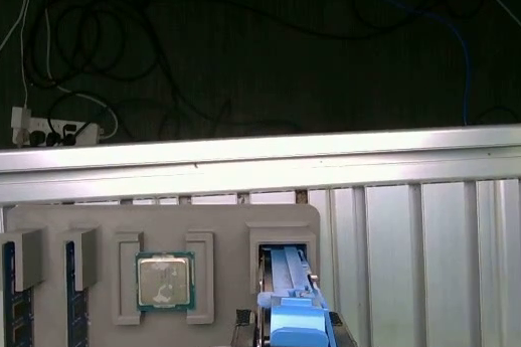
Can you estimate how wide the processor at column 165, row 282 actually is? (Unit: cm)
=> 3.6 cm
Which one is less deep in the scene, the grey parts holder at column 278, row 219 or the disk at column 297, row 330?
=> The disk
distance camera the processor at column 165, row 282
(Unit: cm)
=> 25.3 cm
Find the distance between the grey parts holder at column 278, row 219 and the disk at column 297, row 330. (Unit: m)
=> 0.146 m
